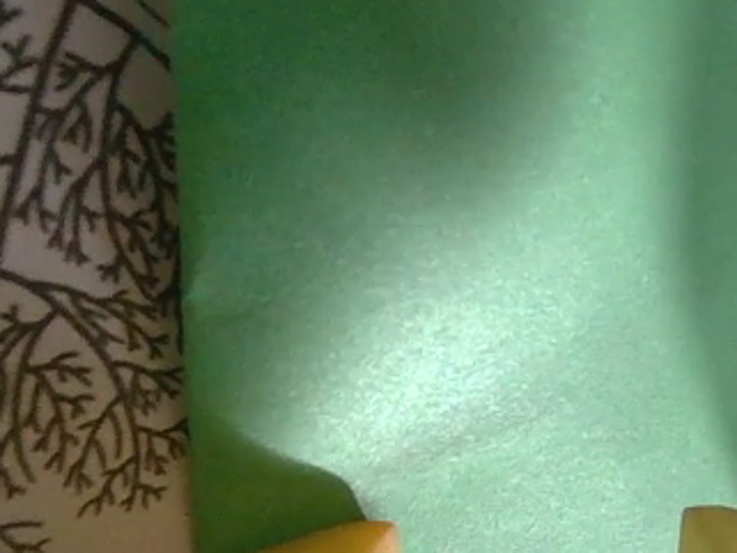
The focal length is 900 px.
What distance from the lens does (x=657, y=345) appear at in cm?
10.8

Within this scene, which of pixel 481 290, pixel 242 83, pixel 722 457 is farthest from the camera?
pixel 722 457

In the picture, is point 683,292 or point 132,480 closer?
point 132,480

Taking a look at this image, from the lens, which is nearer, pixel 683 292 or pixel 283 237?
pixel 283 237

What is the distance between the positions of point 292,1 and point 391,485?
4.9cm

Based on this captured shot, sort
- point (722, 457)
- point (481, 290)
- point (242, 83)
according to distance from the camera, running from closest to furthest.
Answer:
point (242, 83) → point (481, 290) → point (722, 457)

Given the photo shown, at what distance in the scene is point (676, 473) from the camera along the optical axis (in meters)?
0.123

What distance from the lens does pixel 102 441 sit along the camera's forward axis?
0.239 feet

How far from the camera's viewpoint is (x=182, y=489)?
3.11 inches

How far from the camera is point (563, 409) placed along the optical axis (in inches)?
4.03

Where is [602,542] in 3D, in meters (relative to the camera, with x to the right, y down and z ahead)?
(0.031, 0.036, 0.118)

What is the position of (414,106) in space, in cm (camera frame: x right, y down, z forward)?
(0.4, -1.4, 7.4)

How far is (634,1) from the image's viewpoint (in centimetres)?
8.3

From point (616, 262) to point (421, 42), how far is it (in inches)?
1.50

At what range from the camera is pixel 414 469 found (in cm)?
9.2

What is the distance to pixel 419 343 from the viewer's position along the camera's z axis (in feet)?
0.281

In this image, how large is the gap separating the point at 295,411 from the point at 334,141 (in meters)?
0.024

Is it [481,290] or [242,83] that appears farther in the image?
[481,290]

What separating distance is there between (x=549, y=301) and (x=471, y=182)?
20 mm

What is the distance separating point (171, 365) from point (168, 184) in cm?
1.5

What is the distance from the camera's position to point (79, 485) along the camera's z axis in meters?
0.073

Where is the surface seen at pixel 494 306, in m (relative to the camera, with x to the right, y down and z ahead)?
(0.013, 0.003, 0.089)
